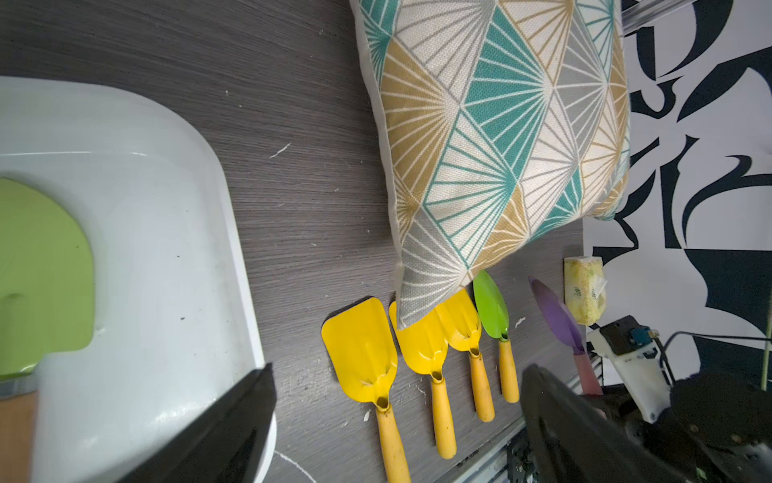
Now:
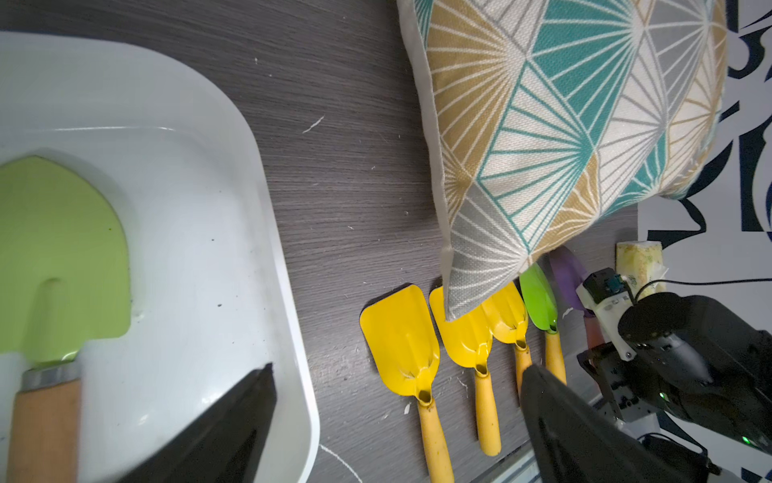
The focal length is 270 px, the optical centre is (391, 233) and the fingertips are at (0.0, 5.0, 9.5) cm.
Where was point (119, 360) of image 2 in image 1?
[77, 374]
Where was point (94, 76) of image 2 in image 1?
[69, 111]
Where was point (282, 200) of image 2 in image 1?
[248, 219]
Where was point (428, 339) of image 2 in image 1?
[386, 348]
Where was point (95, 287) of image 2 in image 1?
[58, 301]
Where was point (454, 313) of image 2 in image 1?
[404, 322]
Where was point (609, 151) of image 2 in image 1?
[531, 183]
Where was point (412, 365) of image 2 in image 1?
[370, 373]
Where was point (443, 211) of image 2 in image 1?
[396, 231]
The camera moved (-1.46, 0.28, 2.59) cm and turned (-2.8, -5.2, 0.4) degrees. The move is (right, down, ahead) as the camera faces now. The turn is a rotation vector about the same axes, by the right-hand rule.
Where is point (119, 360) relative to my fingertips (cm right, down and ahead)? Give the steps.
In image 1: (77, 374)
Lens distortion: small
With the camera's turn undone = (77, 374) rotated by (2.8, 5.2, -0.4) degrees = (136, 348)
Shift in x = 136 − 119 = 17 px
Pixels from centre = 136 − 391 = -255 px
Depth = (focal length × move right − pixels from centre × move ahead) / shift = (270 × (-1.46) − (-255) × 2.59) / 17 = (-394.2 − (-660.45)) / 17 = 266.25 / 17 = 15.7 cm
Right of the camera ≈ -15.9 cm
Down from the camera ≈ 6.9 cm
From the fingertips = (right, down, depth) − fingertips = (-15.9, 6.9, 15.7) − (0.0, 5.0, 9.5) = (-15.9, 1.9, 6.2) cm
Between the fingers? no
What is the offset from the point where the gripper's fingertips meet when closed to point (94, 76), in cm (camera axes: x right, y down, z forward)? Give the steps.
In image 1: (69, 111)
Lens distortion: small
With the camera's turn undone = (69, 111) rotated by (2.8, 5.2, -0.4) degrees = (116, 109)
Shift in y = 109 − 76 = 33 px
Pixels from centre = 109 − 233 = -124 px
Depth = (focal length × move down − pixels from centre × move ahead) / shift = (270 × 0.28 − (-124) × 2.59) / 33 = (75.6 − (-321.16)) / 33 = 396.76 / 33 = 12.0 cm
Right of the camera ≈ -13.3 cm
Down from the camera ≈ -6.5 cm
From the fingertips = (right, down, depth) − fingertips = (-13.3, -6.5, 12.0) − (0.0, 5.0, 9.5) = (-13.3, -11.5, 2.5) cm
Between the fingers? no
